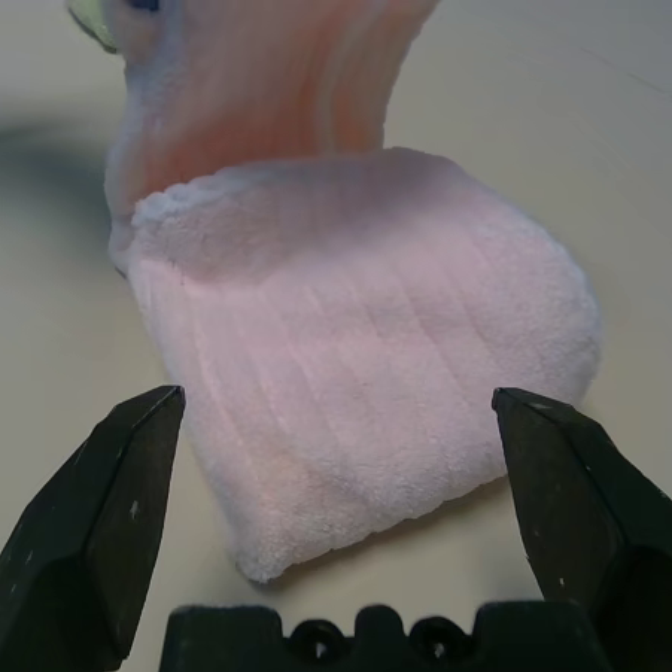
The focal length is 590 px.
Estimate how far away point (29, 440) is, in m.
0.177
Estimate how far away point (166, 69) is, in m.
0.195
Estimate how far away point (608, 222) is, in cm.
29.5
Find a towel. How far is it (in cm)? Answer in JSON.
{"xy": [340, 294], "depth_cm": 20.2}
